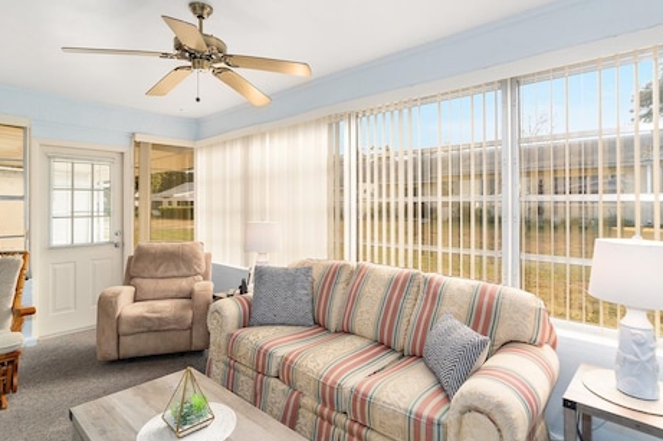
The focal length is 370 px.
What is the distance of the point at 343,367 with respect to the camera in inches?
83.5

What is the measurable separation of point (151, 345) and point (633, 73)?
414 cm

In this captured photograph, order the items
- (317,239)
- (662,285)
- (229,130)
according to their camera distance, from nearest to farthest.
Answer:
(662,285) < (317,239) < (229,130)

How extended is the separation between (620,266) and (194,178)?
506cm

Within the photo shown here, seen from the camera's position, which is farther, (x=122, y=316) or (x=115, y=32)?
(x=122, y=316)

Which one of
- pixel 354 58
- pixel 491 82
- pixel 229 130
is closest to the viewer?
pixel 491 82

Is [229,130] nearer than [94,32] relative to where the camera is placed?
No

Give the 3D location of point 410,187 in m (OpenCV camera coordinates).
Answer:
(0.65, -0.27, 2.93)

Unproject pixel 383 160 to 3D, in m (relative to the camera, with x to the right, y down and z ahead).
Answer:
(0.45, -0.52, 3.12)

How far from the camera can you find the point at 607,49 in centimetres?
194

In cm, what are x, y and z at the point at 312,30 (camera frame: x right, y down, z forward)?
(-12, -135, 255)

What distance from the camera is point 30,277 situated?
4.11 meters

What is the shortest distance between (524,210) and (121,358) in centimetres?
358

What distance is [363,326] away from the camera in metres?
2.56

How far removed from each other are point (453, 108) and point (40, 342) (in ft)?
15.4

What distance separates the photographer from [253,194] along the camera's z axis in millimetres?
4486

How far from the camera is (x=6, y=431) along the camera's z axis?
2.52 m

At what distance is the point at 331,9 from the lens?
2262 millimetres

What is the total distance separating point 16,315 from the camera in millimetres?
3106

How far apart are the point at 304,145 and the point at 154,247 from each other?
6.37 ft

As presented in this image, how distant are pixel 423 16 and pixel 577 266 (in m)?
1.85

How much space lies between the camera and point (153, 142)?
4.93 m

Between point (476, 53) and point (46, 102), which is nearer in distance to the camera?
point (476, 53)
